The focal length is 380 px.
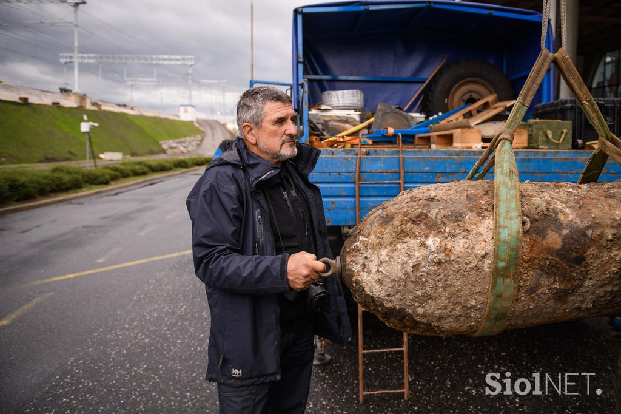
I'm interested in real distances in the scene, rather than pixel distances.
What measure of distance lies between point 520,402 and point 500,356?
57 centimetres

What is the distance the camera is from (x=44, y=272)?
215 inches

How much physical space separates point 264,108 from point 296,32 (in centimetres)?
280

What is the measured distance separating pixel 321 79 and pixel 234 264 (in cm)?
430

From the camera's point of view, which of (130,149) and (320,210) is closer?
(320,210)

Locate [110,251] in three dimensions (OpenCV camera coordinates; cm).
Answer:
(-335, 75, 642)

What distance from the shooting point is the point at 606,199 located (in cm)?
156

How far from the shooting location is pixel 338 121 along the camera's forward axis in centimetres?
428

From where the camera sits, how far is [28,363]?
3.19 m

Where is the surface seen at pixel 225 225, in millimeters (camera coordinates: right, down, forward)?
(-353, 77, 1587)

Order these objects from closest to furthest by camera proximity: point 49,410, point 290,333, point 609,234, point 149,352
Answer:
point 609,234 → point 290,333 → point 49,410 → point 149,352

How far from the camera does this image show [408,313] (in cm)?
147

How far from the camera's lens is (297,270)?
1456mm

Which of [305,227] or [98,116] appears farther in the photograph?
[98,116]

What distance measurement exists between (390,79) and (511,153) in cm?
425

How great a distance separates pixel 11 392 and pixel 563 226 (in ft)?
12.0

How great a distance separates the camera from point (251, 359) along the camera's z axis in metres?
1.61

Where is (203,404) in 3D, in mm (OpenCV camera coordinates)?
(-742, 1369, 2656)

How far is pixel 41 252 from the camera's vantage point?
6422mm

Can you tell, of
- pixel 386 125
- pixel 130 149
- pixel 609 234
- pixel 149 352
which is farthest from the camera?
pixel 130 149

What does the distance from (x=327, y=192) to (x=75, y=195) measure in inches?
489

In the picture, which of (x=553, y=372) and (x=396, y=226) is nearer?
(x=396, y=226)

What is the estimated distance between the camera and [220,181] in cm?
165
